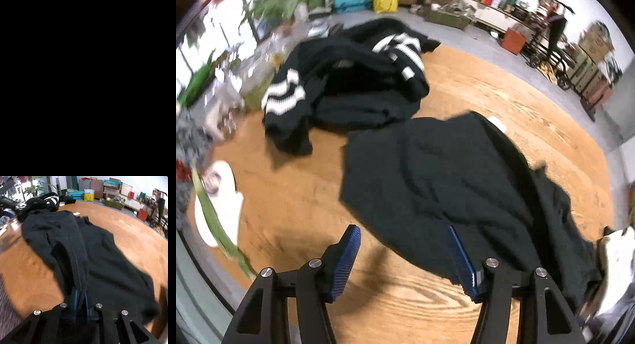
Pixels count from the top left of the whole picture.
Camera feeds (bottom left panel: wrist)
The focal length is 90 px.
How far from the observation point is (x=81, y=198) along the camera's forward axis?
210.3cm

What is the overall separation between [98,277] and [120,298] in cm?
7.0

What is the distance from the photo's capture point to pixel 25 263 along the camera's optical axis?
0.209 m

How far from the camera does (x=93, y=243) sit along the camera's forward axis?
0.788 feet

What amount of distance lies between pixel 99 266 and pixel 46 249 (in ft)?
0.485

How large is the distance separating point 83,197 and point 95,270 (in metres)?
2.730

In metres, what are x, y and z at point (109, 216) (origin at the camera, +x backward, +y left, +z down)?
(-0.382, -0.137, -0.231)

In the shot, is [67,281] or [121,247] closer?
[67,281]

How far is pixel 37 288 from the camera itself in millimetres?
172

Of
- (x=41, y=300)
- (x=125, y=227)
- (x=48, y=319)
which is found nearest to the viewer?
(x=48, y=319)

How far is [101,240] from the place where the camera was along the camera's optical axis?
0.250m

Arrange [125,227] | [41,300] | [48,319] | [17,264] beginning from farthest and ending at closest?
[125,227], [17,264], [41,300], [48,319]

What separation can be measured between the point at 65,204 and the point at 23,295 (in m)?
0.628

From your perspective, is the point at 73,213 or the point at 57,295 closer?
the point at 57,295

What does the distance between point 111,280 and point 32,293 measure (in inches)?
7.43

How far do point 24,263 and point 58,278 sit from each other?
134 millimetres

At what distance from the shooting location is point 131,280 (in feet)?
0.578

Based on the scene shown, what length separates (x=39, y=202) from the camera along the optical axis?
354 mm

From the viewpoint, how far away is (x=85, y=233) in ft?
0.866

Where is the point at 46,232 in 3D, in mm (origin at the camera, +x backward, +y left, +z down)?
(-252, 126, -97)

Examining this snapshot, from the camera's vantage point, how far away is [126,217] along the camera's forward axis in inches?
16.09

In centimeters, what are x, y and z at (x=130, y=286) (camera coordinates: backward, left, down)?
(-16.7, -11.0, 5.9)

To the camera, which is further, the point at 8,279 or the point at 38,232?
the point at 38,232
